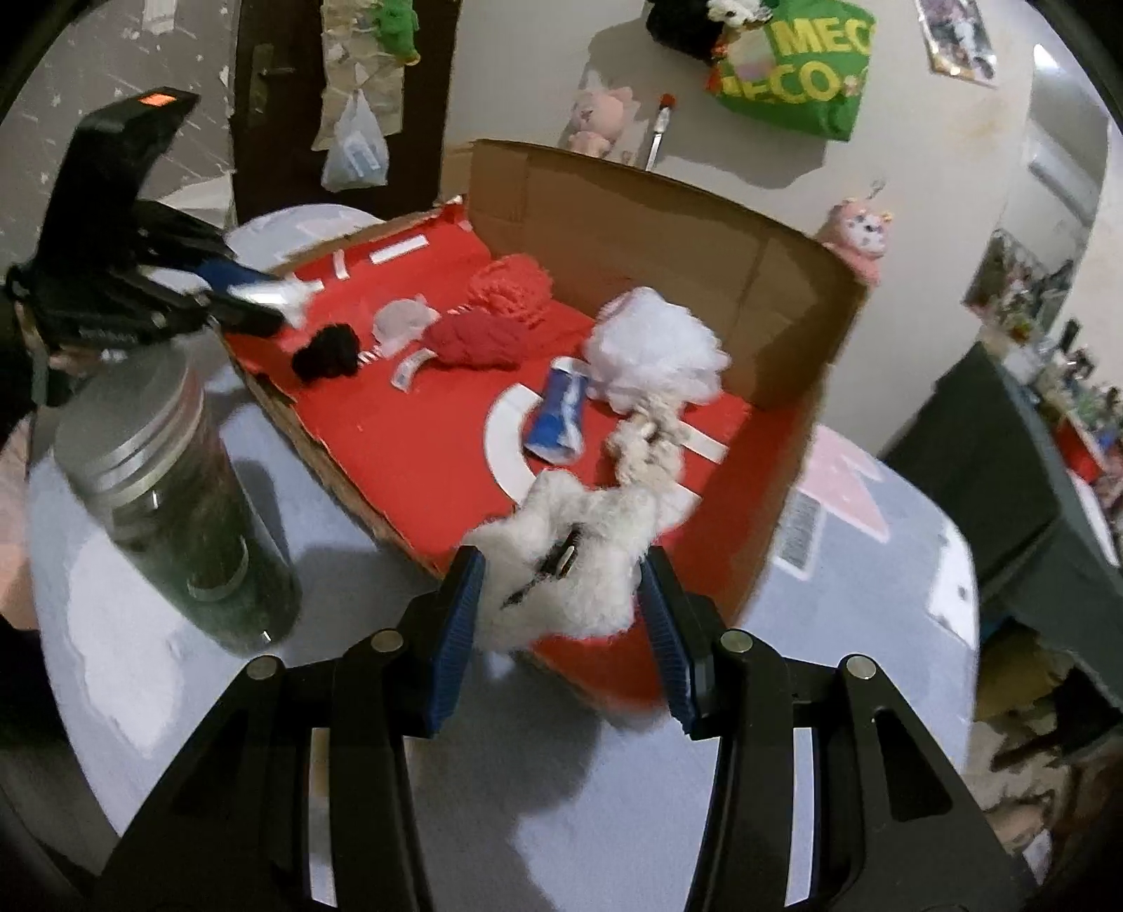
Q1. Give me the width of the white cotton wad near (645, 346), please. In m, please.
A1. Around 0.087 m across.

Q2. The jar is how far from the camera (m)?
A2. The camera is 0.104 m from the jar.

